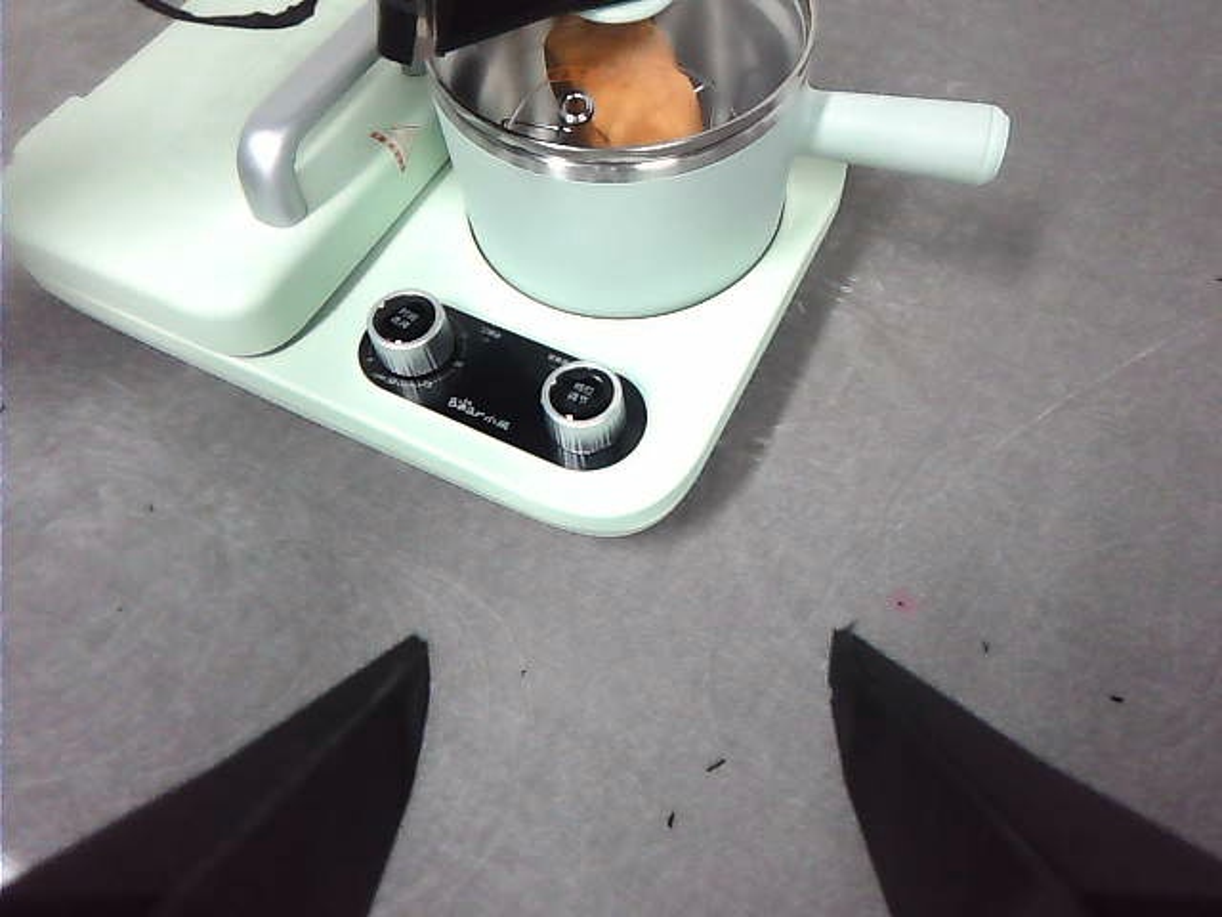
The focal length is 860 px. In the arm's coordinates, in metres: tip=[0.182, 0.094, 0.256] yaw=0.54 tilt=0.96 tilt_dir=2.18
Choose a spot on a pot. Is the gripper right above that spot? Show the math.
Pot: pixel (621, 230)
Going straight down, the gripper lands at: (683, 892)
Gap right in the image ≈ -0.015 m
Gap up in the image ≈ 0.218 m
Image right, in the arm's axes = (cos(yaw), sin(yaw)) = (cos(0.54), sin(0.54)) = (0.858, 0.514)
Image up, in the arm's axes = (-sin(yaw), cos(yaw)) = (-0.514, 0.858)
Move = gap right * image right + gap up * image up = -0.015 * (0.858, 0.514) + 0.218 * (-0.514, 0.858) = (-0.125, 0.179) m
Target = tip + move = (0.182, 0.094) + (-0.125, 0.179) = (0.057, 0.273) m
Distance to move = sqrt((-0.125)^2 + 0.179^2) = 0.218 m
Lined up (within 0.02 m)? 0.218 >= 0.02, so no
